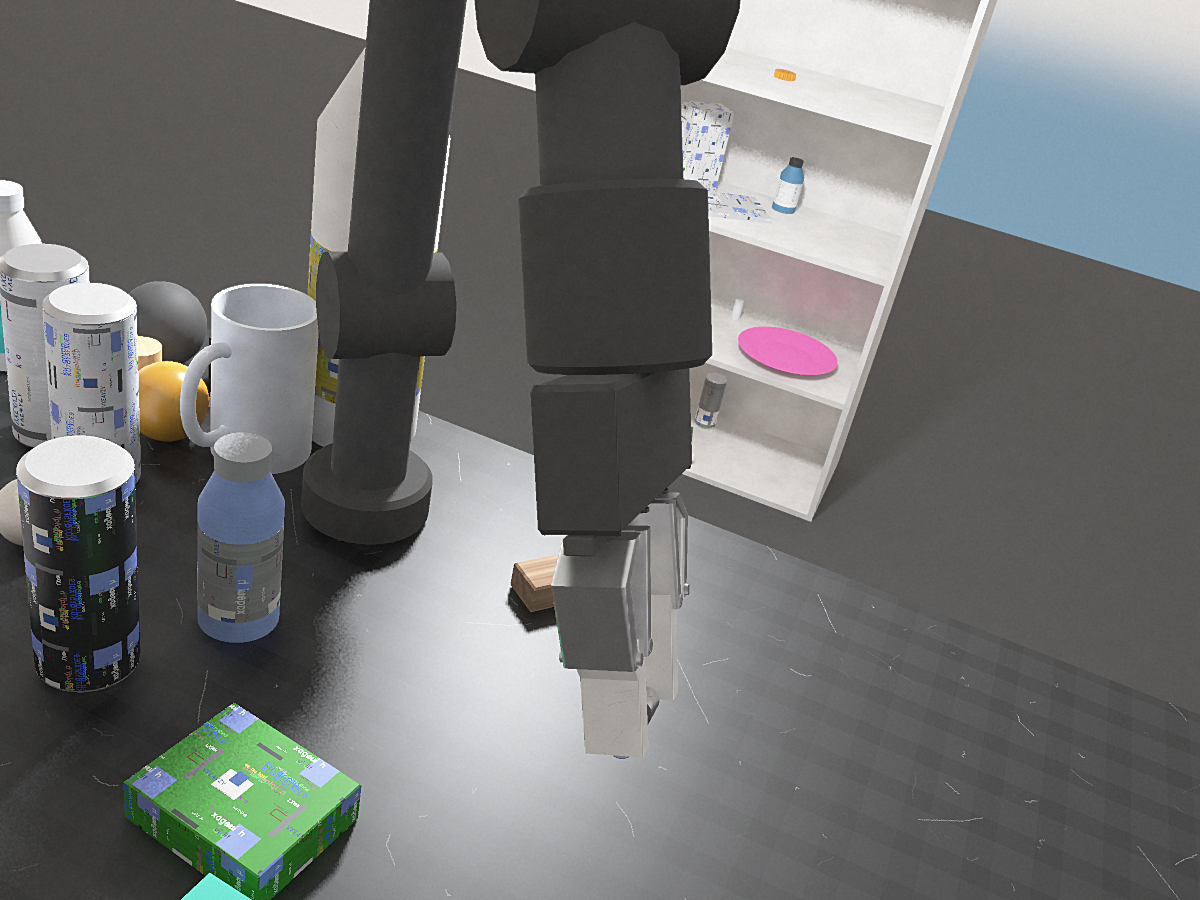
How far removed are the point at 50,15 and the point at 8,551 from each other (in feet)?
16.275

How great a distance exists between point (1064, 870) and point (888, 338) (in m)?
3.038

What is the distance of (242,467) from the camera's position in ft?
2.020

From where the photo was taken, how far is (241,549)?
634mm

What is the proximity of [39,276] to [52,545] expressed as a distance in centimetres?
24.0

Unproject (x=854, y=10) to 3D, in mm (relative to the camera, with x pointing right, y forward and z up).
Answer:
(524, 2373, 905)

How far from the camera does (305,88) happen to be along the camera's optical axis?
4.636 m

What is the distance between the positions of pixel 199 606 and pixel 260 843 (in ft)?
0.599

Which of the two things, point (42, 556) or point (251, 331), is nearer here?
point (42, 556)

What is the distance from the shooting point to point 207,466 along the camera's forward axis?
2.656ft

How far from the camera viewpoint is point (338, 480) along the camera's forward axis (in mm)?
764

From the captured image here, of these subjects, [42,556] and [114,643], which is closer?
[42,556]

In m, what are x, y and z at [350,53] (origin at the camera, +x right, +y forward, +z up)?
(-1.127, 5.209, 1.792)

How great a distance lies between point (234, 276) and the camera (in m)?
3.090

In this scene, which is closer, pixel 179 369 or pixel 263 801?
pixel 263 801

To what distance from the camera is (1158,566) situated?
2.691 m

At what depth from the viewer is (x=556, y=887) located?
567 mm
